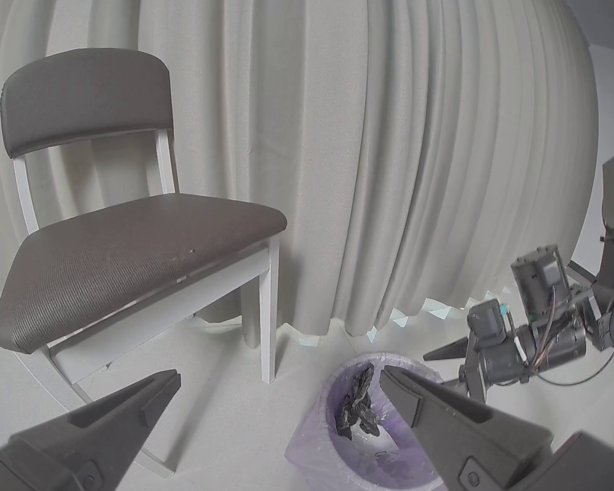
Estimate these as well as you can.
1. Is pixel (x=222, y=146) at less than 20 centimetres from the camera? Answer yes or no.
No.
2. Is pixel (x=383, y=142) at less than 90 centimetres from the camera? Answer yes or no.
Yes.
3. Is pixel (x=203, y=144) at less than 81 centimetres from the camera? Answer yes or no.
Yes.
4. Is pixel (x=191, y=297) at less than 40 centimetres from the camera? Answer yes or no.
Yes.
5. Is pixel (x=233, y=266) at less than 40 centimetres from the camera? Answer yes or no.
Yes.
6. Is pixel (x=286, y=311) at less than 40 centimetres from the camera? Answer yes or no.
No.
